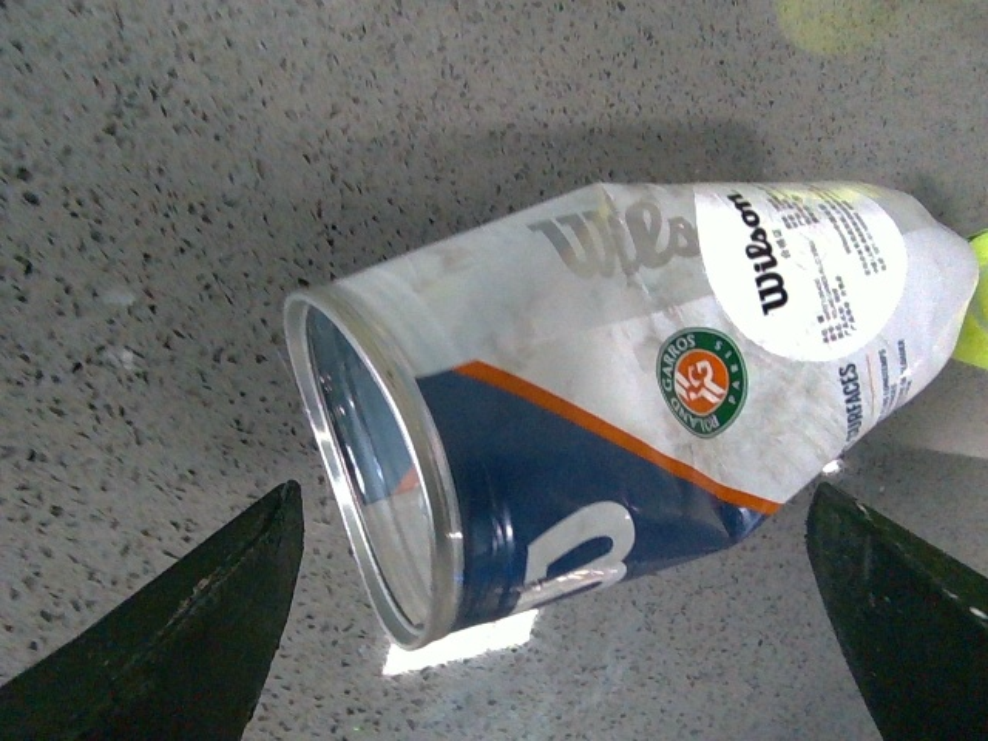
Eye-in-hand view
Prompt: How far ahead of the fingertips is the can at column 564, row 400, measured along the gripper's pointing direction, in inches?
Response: Approximately 0.9 in.

